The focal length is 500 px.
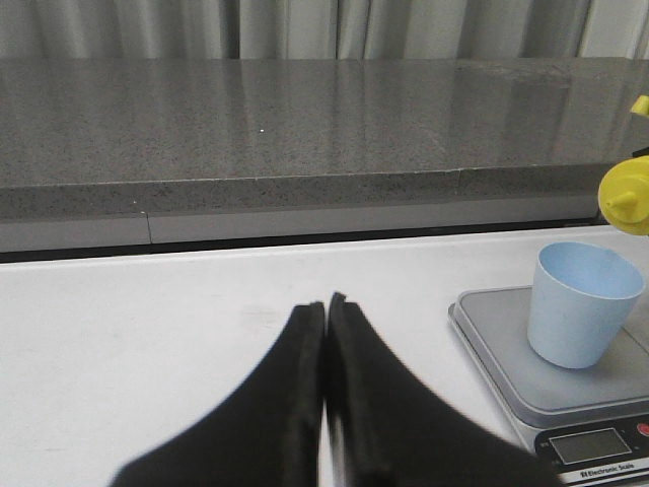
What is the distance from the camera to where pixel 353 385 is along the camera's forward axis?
0.081 metres

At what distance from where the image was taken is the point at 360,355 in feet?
0.303

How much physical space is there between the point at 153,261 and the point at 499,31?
100.9cm

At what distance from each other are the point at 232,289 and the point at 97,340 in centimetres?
13.8

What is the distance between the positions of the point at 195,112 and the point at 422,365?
1.693ft

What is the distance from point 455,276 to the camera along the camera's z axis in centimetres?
57.3

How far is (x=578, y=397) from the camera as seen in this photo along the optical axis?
380mm

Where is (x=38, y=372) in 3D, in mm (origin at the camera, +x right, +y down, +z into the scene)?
(-248, 131, 433)

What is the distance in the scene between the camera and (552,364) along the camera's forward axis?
40.8 centimetres

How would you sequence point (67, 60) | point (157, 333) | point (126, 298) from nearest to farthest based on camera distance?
1. point (157, 333)
2. point (126, 298)
3. point (67, 60)

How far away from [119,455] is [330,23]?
3.124 feet

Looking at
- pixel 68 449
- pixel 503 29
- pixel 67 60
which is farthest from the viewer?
pixel 503 29

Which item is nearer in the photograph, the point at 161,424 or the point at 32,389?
the point at 161,424

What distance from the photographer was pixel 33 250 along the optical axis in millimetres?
571

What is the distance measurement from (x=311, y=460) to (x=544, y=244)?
24.87 inches

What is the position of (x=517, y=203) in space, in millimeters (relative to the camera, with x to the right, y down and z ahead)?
(251, -23, 652)

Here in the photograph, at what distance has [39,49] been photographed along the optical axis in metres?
1.059

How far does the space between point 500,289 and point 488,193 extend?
0.167 meters

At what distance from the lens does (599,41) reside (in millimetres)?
1212

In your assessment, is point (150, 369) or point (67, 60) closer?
point (150, 369)

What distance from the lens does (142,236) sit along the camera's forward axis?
58.3cm

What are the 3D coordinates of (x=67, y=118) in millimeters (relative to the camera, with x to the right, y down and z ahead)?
(-369, -147, 718)

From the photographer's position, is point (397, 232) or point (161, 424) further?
point (397, 232)
